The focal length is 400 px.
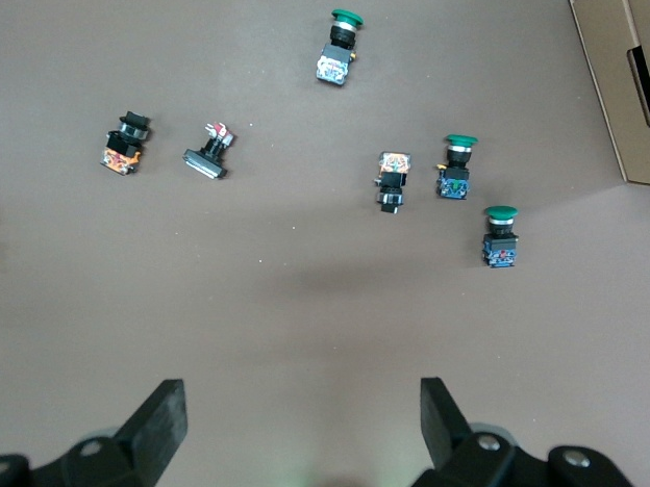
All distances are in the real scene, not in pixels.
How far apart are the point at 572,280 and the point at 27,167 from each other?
0.764 m

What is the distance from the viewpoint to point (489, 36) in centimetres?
48.5

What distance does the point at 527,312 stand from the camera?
57.5 cm

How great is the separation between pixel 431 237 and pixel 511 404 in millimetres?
301

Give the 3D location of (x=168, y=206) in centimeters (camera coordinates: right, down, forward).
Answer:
(-21.4, -5.0, 54.9)

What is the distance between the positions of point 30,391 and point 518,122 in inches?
32.24

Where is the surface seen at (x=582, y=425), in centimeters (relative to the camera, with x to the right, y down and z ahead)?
(40.4, 28.5, 62.0)

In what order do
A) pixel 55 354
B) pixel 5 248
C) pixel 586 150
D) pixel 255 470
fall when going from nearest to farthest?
1. pixel 586 150
2. pixel 5 248
3. pixel 55 354
4. pixel 255 470

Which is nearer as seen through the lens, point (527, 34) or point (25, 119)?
point (527, 34)

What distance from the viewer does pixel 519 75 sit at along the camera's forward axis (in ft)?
1.622

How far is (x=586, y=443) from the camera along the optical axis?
0.629 meters

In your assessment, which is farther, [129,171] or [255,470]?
[255,470]

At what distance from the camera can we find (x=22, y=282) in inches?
22.99

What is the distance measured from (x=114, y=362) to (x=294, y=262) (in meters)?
0.325

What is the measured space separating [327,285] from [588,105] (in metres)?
0.408

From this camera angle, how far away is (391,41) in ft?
1.604

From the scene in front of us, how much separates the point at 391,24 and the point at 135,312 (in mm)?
523

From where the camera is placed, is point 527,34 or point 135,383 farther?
point 135,383

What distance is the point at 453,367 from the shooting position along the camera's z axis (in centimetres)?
60.1

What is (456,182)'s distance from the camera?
503 millimetres

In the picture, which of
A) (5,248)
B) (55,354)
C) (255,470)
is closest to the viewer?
(5,248)

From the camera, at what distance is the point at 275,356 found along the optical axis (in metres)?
0.604

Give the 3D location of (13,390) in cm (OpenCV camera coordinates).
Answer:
(-49.2, 23.3, 63.2)
